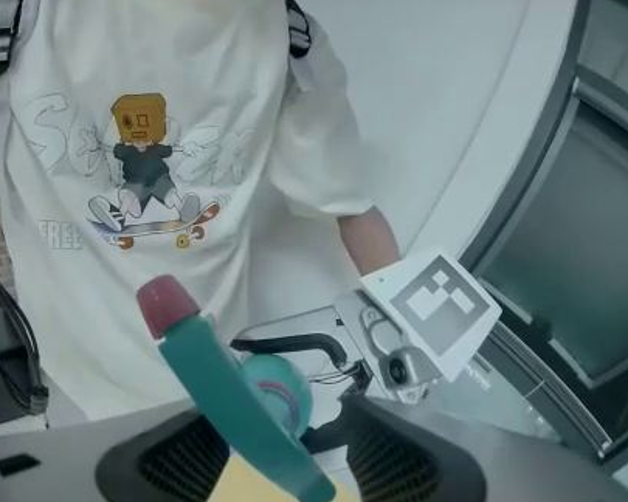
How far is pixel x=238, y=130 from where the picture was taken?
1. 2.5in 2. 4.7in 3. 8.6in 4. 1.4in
3
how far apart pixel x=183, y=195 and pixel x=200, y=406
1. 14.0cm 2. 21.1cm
2
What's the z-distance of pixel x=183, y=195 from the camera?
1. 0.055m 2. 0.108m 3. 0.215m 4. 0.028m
3
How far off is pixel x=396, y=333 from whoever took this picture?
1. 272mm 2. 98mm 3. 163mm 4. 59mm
3
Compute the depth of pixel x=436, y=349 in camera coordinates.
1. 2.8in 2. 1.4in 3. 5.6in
3
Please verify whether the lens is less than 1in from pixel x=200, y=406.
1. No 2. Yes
1
